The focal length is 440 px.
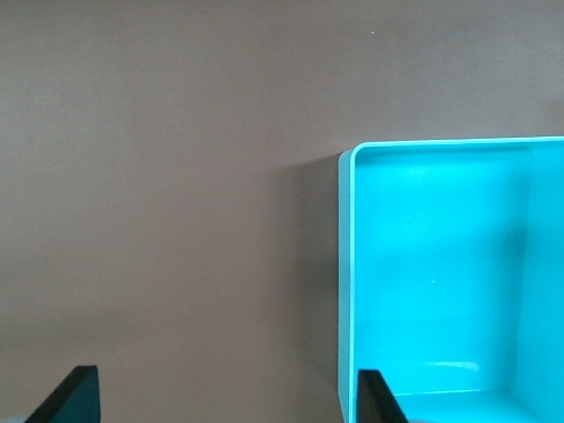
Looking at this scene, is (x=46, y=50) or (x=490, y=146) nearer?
(x=46, y=50)

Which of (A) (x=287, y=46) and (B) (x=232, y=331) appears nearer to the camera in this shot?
(A) (x=287, y=46)

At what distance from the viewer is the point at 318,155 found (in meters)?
0.49

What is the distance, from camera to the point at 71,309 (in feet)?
1.62

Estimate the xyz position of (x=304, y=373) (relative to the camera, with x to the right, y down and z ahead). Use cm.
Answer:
(2.6, 19.5, 52.8)

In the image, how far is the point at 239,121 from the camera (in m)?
0.48

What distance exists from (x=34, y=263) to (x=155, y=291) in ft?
0.46

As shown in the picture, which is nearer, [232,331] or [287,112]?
[287,112]

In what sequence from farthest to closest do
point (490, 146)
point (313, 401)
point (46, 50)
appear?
point (313, 401) > point (490, 146) > point (46, 50)

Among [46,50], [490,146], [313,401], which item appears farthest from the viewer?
[313,401]

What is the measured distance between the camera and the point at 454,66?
48.9 cm

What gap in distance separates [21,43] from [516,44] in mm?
531

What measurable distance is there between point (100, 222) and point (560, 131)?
52.7 centimetres

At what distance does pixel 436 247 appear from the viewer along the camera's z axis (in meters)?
0.51

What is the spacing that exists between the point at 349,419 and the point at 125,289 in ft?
0.92

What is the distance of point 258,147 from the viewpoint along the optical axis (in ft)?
1.59

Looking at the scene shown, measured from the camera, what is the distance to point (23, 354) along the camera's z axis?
49.8cm

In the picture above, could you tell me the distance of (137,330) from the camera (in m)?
0.50

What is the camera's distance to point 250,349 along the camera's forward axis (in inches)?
20.40

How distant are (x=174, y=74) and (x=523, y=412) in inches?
21.24

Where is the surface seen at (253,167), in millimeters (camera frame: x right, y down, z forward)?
(-33, -48, 487)

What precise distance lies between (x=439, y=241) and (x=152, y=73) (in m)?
0.37

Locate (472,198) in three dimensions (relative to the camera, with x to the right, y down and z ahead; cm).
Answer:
(21.6, -1.5, 50.9)
